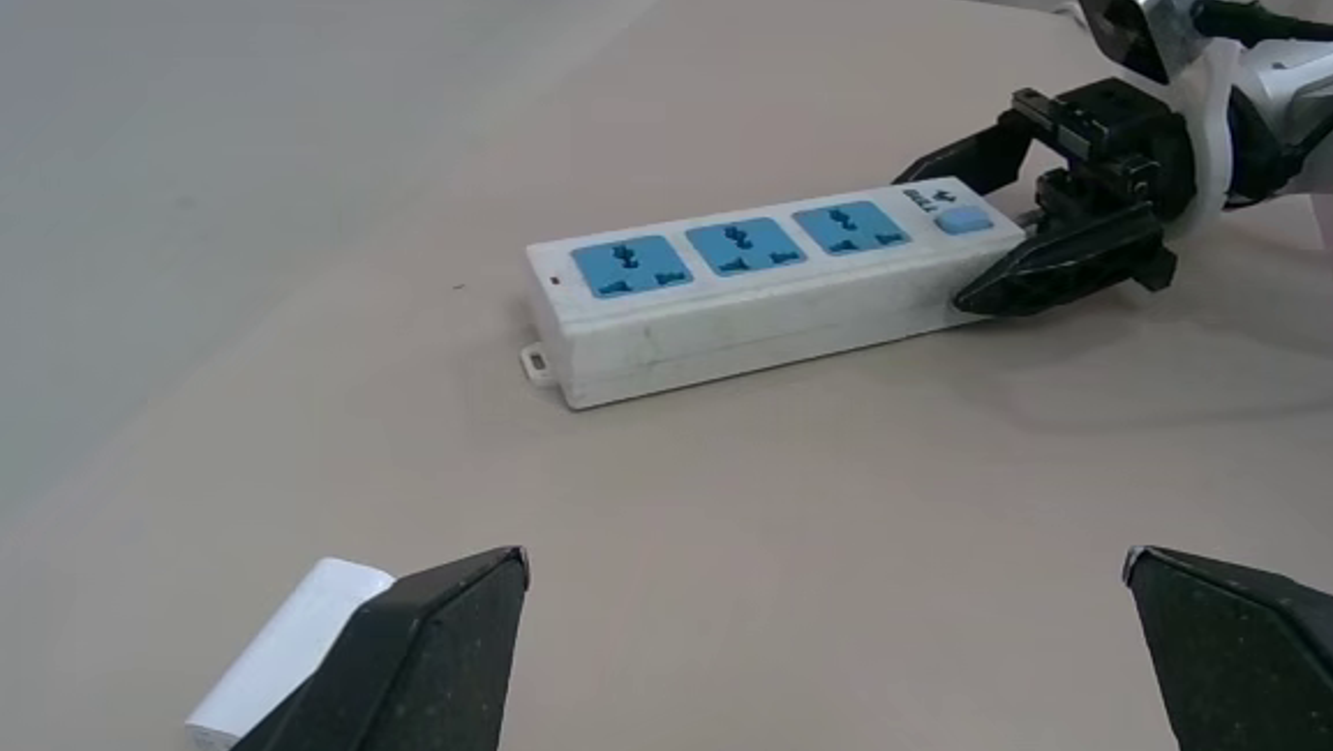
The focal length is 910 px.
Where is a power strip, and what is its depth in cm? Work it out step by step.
Position in the image: (763, 292)
Opposite edges: (538, 330), (1006, 252)
Size in the image = √((1006 - 538)² + (330 - 252)²) = 474 px
Actual size ≈ 16.5 cm
Depth = focal length · actual size / size in the image = 910 · 16.5 / 474 = 31.7 cm
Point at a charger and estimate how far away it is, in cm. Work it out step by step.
Position in the image: (276, 659)
Opposite edges: (201, 748), (361, 565)
Size in the image = √((361 - 201)² + (748 - 565)²) = 243 px
Actual size ≈ 4.9 cm
Depth = focal length · actual size / size in the image = 910 · 4.9 / 243 = 18.3 cm
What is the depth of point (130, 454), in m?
0.278
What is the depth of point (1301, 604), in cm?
7.6
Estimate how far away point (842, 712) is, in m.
0.216
